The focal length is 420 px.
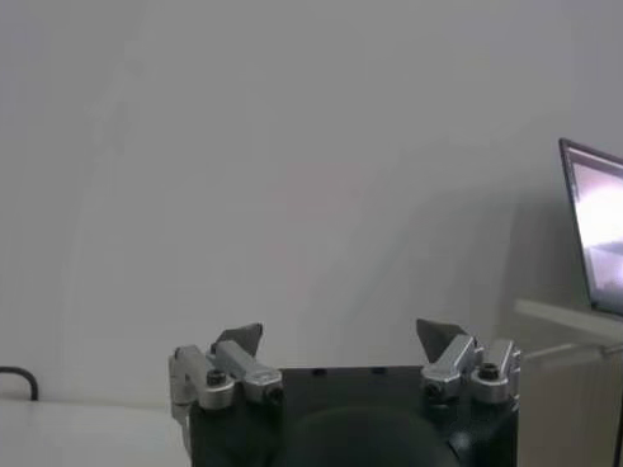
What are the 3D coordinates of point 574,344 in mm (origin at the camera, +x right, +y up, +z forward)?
(323, -136, 493)

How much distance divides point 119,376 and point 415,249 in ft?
1.463

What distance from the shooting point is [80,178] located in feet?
1.700

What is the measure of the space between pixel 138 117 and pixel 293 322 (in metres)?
0.337

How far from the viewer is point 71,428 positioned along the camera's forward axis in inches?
17.88

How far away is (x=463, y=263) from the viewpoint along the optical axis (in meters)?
0.674

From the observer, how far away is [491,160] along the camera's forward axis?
687 millimetres

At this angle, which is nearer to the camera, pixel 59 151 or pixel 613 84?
pixel 59 151

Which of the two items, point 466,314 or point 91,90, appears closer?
point 91,90

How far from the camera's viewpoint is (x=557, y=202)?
0.731 m

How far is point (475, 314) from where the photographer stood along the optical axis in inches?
26.79

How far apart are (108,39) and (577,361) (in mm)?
700

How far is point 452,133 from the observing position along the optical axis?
66.2 cm

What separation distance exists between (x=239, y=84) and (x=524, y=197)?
0.507 metres

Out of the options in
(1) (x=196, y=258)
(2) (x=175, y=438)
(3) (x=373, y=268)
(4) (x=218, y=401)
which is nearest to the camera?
(4) (x=218, y=401)

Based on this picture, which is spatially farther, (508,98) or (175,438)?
(508,98)

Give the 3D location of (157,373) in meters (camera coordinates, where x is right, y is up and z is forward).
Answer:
(-0.196, -0.179, 0.539)

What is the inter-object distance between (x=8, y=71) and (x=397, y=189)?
516 millimetres

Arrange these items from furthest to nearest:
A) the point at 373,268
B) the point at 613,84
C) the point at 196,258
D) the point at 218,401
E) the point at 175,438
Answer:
1. the point at 613,84
2. the point at 373,268
3. the point at 196,258
4. the point at 175,438
5. the point at 218,401

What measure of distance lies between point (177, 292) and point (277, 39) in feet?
1.194

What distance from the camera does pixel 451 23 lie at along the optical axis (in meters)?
0.660

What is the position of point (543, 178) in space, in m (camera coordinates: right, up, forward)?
(0.412, 0.098, 0.721)

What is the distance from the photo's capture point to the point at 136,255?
0.533 meters
